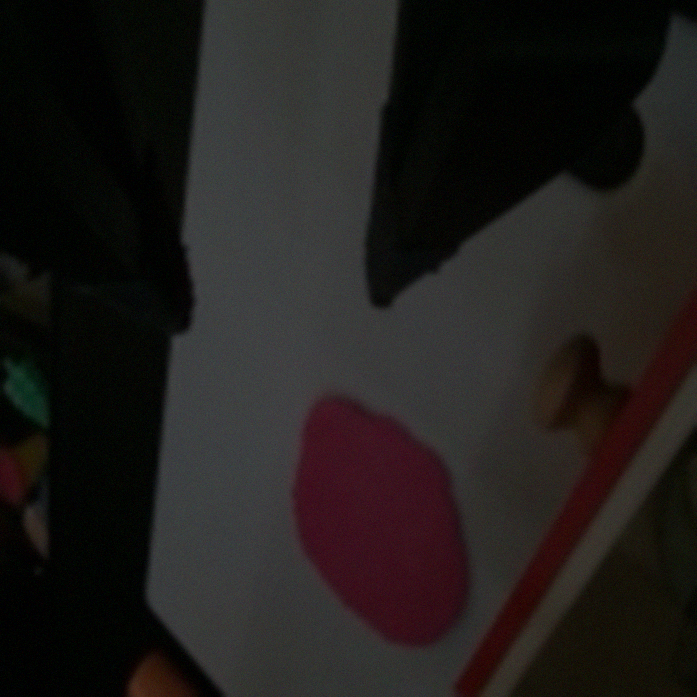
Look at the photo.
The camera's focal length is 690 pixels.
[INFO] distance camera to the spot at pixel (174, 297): 133 millimeters
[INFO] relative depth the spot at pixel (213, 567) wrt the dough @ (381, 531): 82 millimeters
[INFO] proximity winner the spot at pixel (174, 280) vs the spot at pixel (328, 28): the spot at pixel (174, 280)
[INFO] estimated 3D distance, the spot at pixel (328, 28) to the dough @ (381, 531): 149 millimeters
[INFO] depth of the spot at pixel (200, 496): 363 millimeters
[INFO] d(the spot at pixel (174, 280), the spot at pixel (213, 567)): 260 millimeters
